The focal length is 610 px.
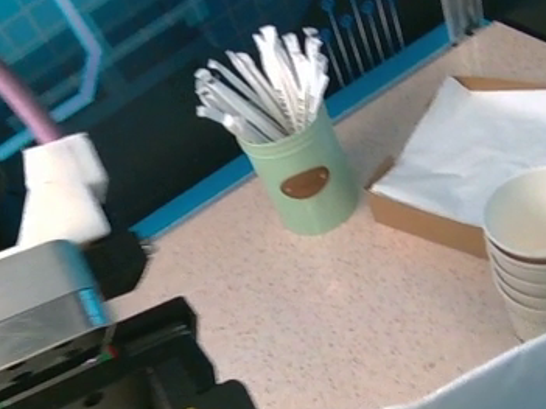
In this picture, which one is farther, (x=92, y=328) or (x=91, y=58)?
(x=91, y=58)

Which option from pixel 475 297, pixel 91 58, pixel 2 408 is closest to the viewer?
pixel 2 408

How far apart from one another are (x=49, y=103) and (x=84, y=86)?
0.168 ft

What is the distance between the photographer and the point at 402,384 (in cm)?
59.6

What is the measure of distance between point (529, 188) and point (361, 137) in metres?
0.388

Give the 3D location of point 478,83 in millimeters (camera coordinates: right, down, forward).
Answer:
(249, -146, 781)

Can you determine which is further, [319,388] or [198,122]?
[198,122]

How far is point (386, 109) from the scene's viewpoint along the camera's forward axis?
2.918 feet

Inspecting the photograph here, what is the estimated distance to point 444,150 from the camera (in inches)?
29.36

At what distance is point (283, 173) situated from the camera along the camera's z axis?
27.73 inches

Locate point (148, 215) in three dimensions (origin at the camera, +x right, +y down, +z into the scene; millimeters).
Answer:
(-193, 17, 935)

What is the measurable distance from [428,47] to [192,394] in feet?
2.983

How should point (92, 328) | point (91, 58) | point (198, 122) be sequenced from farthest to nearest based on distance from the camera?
point (198, 122) → point (91, 58) → point (92, 328)

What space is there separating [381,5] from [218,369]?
0.580 m

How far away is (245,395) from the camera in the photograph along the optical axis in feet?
0.606

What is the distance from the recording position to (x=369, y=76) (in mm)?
973

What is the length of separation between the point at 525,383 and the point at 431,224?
588mm

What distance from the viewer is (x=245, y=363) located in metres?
0.675

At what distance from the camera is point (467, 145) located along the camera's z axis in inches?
28.97

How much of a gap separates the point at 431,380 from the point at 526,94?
0.359m

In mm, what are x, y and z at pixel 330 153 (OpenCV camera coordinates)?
(64, -57, 712)

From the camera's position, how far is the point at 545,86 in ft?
2.425

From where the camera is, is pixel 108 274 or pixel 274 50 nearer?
pixel 108 274
